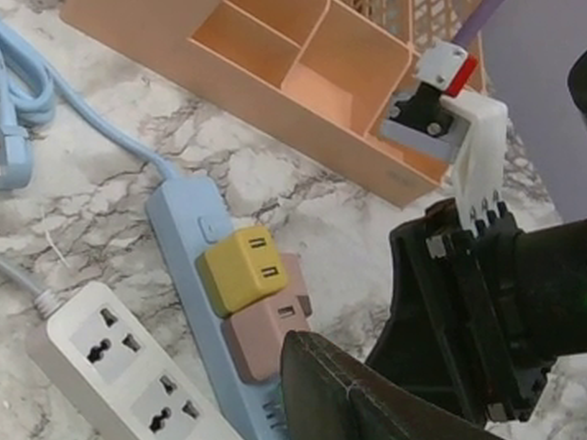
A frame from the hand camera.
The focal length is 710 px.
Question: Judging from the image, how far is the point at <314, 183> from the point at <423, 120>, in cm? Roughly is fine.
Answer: ~25 centimeters

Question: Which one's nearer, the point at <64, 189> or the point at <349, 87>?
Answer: the point at <64, 189>

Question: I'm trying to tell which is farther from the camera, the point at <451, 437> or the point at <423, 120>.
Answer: the point at <423, 120>

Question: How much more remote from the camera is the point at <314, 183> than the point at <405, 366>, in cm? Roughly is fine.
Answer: ~22 centimeters

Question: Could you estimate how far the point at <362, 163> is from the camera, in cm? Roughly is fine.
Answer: ~59 centimeters

